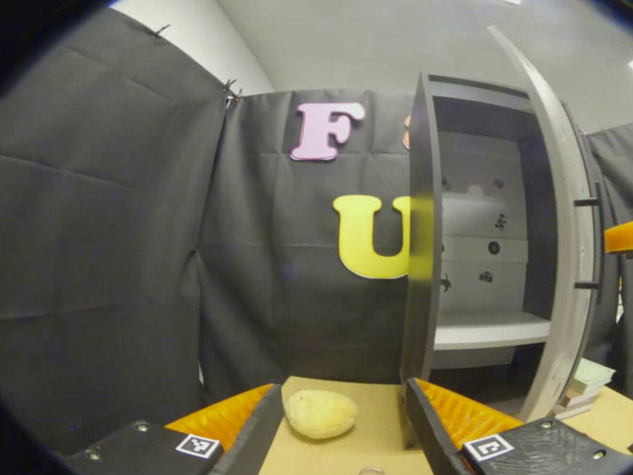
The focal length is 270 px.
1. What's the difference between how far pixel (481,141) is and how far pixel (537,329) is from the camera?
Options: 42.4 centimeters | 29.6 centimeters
29.6 centimeters
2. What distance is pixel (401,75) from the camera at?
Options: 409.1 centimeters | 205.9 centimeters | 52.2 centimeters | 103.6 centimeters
205.9 centimeters
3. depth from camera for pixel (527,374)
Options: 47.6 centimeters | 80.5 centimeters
47.6 centimeters
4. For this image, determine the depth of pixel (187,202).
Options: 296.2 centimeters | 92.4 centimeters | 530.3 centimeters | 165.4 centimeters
92.4 centimeters
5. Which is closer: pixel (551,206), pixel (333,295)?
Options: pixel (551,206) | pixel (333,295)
pixel (551,206)
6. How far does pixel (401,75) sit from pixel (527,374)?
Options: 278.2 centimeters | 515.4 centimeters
278.2 centimeters
